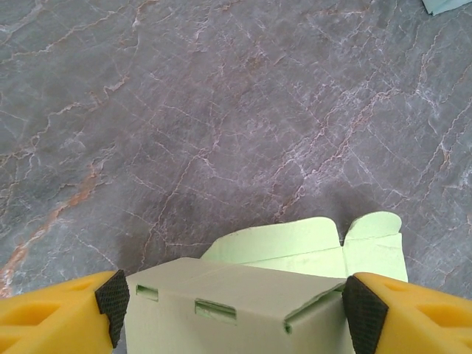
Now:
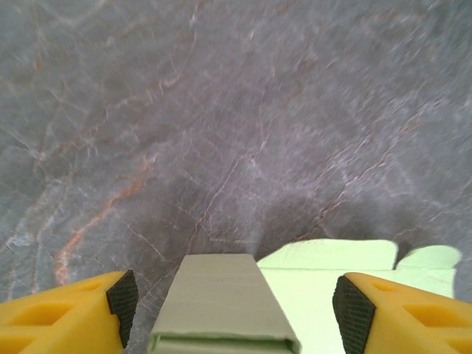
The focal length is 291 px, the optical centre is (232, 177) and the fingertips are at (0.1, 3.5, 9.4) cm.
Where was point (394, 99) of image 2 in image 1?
[345, 90]
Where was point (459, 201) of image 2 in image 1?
[419, 188]
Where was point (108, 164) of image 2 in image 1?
[53, 173]
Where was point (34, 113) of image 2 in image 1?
out of view
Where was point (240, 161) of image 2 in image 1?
[192, 161]
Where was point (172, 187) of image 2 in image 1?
[122, 193]
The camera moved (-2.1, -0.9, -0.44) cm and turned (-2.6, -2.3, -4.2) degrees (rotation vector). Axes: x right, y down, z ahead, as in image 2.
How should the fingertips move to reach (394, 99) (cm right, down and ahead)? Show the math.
In image 1: (345, 90)
Lens distortion: small
Without the rotation = (345, 90) rotated by (2.6, 2.3, 4.2) degrees = (367, 83)
Disparity in x = 367 - 394 = -27 px
Pixels from centre = 367 - 232 = 135 px
Depth = (focal length * move right - pixels from centre * move ahead) / disparity = (291 * (-2.1) - 135 * (-0.44)) / (-27) = (-611.1 - (-59.4)) / (-27) = -551.7 / (-27) = 20.4 cm
Right of the camera ~ 11.5 cm
Down from the camera ~ -5.6 cm
From the fingertips = (right, down, depth) - fingertips = (11.5, -5.6, 20.4) - (0.1, 3.5, 9.4) = (11.4, -9.1, 11.0) cm
Between the fingers? no
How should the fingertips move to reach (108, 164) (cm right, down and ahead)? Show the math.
In image 1: (53, 173)
Lens distortion: small
Without the rotation = (53, 173) rotated by (2.6, 2.3, 4.2) degrees = (69, 148)
Disparity in x = 69 - 108 = -39 px
Pixels from centre = 69 - 232 = -163 px
Depth = (focal length * move right - pixels from centre * move ahead) / disparity = (291 * (-2.1) - (-163) * (-0.44)) / (-39) = (-611.1 - 71.72) / (-39) = -682.82 / (-39) = 17.5 cm
Right of the camera = (x - centre x) * depth / focal length = (108 - 232) * 17.5 / 291 = -7.5 cm
Down from the camera = (y - centre y) * depth / focal length = (164 - 177) * 17.5 / 291 = -0.8 cm
From the fingertips = (right, down, depth) - fingertips = (-7.5, -0.8, 17.5) - (0.1, 3.5, 9.4) = (-7.6, -4.3, 8.1) cm
Between the fingers? no
